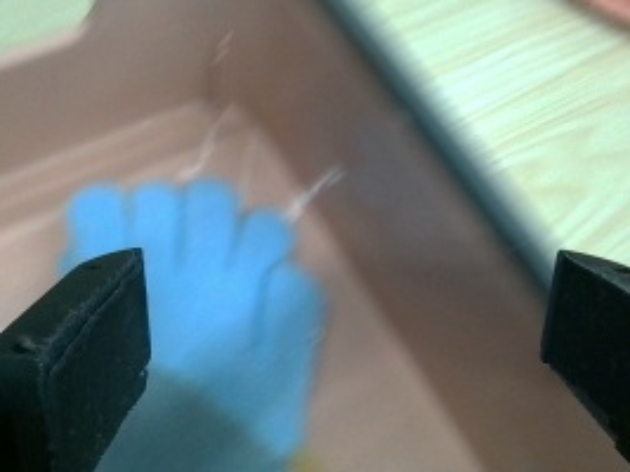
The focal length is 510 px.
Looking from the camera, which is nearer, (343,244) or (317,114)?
(317,114)

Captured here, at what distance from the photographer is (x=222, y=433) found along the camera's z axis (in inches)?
6.74

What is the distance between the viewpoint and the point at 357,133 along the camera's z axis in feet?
0.525

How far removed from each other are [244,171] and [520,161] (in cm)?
12.5

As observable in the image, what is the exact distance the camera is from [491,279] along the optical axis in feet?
0.455

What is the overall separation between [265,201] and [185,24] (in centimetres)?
7.2

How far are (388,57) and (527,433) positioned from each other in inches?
4.58

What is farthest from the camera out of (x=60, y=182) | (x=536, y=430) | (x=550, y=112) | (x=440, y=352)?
(x=550, y=112)

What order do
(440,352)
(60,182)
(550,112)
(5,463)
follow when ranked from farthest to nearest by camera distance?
(550,112) > (60,182) > (440,352) > (5,463)

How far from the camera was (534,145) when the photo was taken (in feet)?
0.787

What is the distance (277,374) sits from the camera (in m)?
0.181

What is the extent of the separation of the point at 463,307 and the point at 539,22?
192 millimetres

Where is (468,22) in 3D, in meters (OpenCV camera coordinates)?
(0.078, -0.109, 0.263)

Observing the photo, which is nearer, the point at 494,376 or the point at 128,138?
the point at 494,376

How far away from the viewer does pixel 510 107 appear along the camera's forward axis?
0.808 ft

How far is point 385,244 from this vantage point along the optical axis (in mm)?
175

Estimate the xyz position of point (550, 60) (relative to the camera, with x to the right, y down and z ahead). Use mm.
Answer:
(119, -89, 262)

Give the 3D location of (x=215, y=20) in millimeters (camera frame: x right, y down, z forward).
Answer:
(-34, -74, 174)

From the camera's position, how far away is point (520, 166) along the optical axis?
0.234 m

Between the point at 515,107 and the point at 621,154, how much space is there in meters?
0.055

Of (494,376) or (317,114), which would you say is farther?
(317,114)

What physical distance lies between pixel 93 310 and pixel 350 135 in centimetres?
10.9

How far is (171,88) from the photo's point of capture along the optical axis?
19.6cm
